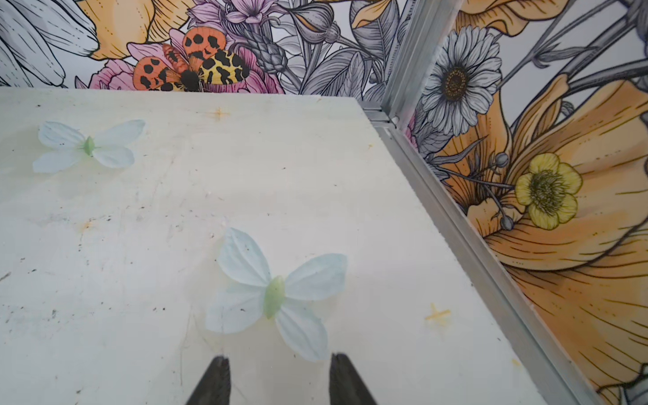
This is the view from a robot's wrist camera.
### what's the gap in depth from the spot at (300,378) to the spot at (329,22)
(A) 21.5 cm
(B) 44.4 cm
A

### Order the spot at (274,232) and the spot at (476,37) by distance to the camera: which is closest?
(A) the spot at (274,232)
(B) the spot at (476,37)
A

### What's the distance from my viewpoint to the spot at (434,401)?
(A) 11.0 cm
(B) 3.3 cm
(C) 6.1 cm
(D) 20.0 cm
D

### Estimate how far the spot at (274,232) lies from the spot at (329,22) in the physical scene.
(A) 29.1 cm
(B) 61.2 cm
A

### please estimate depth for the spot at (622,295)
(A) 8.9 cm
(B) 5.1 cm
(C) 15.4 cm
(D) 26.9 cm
D

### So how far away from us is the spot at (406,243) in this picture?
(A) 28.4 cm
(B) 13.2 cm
A

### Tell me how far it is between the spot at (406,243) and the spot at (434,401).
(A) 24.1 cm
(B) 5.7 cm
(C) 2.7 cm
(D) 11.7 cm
D

